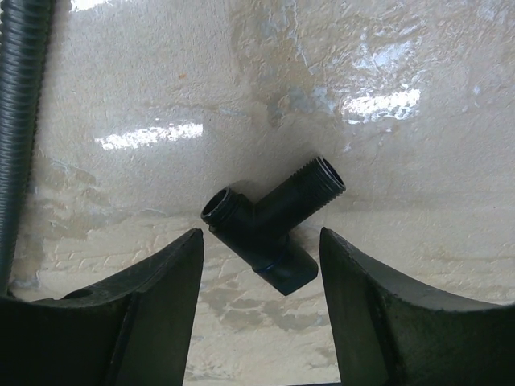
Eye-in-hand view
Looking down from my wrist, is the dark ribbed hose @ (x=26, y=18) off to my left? yep
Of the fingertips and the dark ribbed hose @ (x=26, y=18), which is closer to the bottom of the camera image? the fingertips
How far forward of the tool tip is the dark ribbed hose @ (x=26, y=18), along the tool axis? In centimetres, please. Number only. 4.0
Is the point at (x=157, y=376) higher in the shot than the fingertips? nope
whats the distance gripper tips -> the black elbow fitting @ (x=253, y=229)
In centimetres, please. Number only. 0.6
